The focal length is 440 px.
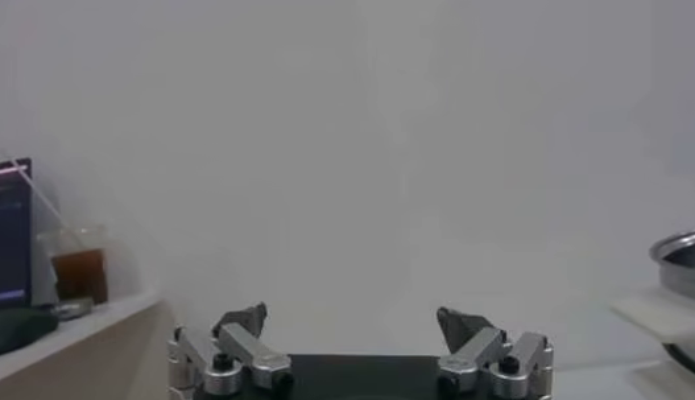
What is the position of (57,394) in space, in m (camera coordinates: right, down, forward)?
(-0.512, 0.342, 0.736)

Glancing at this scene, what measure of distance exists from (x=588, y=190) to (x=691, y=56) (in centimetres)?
23.4

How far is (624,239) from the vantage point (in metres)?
0.646

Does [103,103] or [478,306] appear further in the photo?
[103,103]

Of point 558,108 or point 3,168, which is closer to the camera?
point 558,108

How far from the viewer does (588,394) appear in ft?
1.890

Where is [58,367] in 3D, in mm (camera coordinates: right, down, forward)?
(-508, 294, 735)

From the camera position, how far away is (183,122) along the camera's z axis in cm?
70.8

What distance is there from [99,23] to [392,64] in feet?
1.623

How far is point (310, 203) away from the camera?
688 mm

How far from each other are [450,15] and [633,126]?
12.31 inches

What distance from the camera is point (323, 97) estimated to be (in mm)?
685

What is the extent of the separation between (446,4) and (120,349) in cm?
77.0

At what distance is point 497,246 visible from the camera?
662 mm

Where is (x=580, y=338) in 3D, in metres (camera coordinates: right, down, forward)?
(0.351, 0.208, 0.654)

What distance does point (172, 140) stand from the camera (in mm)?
710

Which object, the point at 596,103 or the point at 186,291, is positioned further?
the point at 186,291

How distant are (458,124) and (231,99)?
35.9cm

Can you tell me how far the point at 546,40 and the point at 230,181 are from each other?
528 mm

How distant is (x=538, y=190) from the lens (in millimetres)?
656

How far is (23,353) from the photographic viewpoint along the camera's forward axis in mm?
442
